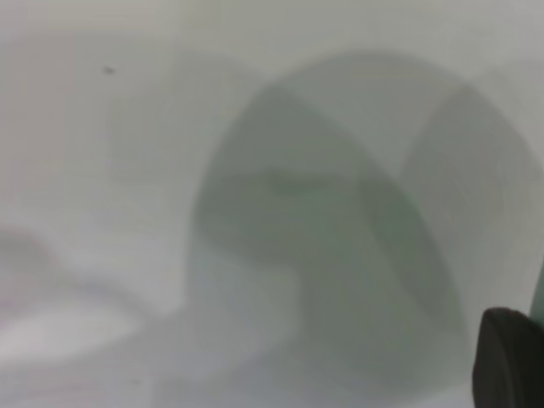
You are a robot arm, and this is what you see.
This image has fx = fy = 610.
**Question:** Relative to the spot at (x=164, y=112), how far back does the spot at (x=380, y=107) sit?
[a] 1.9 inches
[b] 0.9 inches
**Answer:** [a] 1.9 inches

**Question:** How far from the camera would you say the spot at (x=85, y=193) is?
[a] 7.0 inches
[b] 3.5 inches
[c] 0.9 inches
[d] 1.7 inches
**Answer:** [a] 7.0 inches

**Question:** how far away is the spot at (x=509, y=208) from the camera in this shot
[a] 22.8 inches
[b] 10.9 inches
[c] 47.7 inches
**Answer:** [b] 10.9 inches

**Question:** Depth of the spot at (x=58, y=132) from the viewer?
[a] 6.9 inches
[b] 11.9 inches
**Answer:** [a] 6.9 inches

